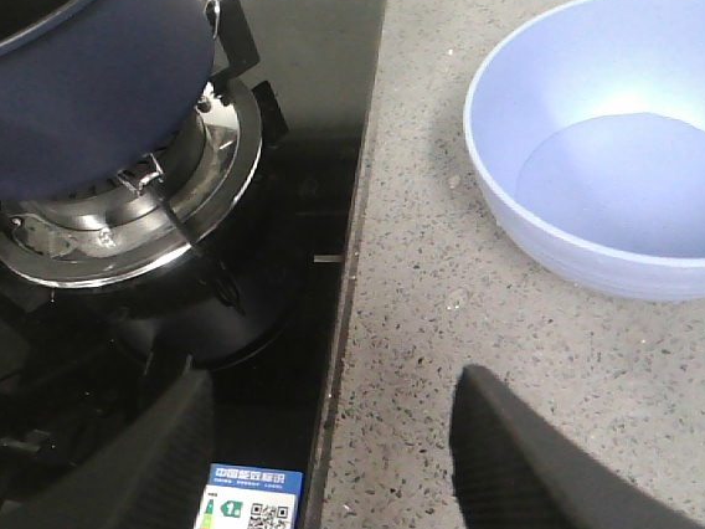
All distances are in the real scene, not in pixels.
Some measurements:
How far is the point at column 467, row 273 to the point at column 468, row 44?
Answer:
About 0.174 m
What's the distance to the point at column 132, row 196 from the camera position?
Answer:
About 0.325 m
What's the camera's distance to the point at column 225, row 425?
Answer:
About 0.275 m
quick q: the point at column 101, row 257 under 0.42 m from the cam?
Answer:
Yep
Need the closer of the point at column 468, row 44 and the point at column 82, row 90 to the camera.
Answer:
The point at column 82, row 90
